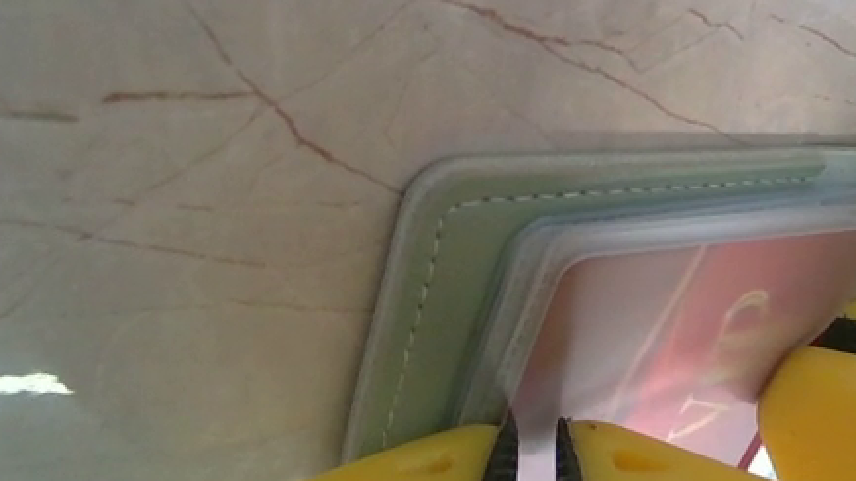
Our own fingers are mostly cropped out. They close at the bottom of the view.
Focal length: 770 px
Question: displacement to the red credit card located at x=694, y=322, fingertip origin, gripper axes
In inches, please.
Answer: right by 0.8 inches / up by 0.5 inches / forward by 0.4 inches

